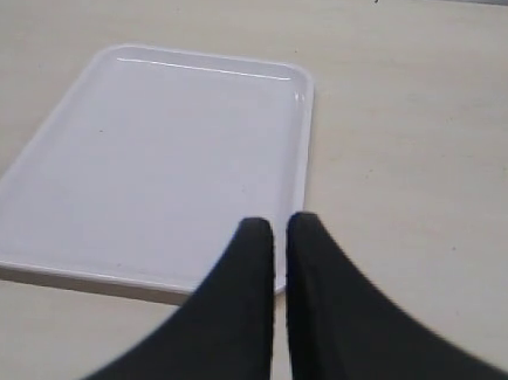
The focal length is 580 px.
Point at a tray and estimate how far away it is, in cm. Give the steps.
Pixel: (167, 145)
Endpoints: (23, 150), (304, 188)
Apparent size = sqrt((304 - 23)^2 + (188 - 150)^2) = 284 px
Physical size: about 19.9 cm
Depth = focal length * physical size / apparent size = 580 * 19.9 / 284 = 40.6 cm
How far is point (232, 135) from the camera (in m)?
0.461
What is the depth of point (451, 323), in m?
0.331
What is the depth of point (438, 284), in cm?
35.4
